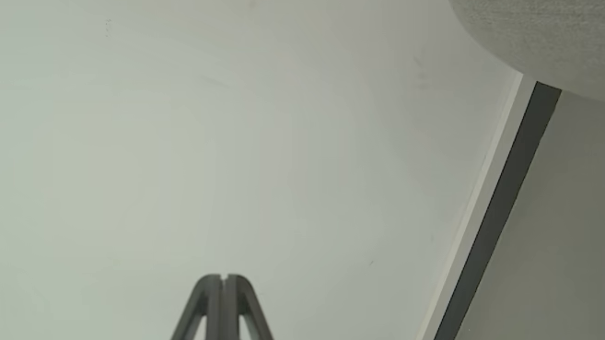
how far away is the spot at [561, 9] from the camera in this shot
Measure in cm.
27.4 cm
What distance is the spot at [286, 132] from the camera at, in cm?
64.0 cm
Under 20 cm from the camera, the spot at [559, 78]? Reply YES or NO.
NO
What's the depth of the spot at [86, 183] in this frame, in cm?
60.3 cm
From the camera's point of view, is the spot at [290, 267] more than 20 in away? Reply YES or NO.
YES
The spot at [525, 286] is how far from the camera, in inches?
27.8 in
